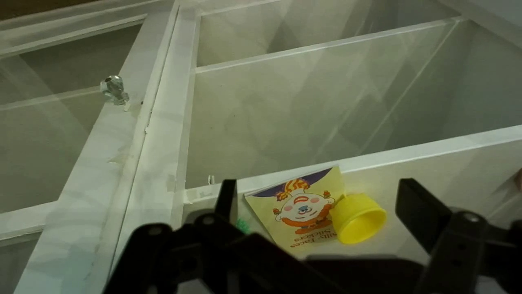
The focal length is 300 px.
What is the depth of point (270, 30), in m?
0.781
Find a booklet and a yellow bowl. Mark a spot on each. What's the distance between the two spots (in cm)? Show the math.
Booklet: at (301, 208), depth ≈ 34.4 cm
Yellow bowl: at (358, 218), depth ≈ 33.2 cm
Difference across the image ≈ 6.2 cm
Depth difference = 34.4 − 33.2 = 1.2 cm
Total distance = √(difference across the image² + depth difference²) = √(6.2² + 1.2²) = 6.3 cm
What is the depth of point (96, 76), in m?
0.797
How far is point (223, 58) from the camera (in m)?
0.817
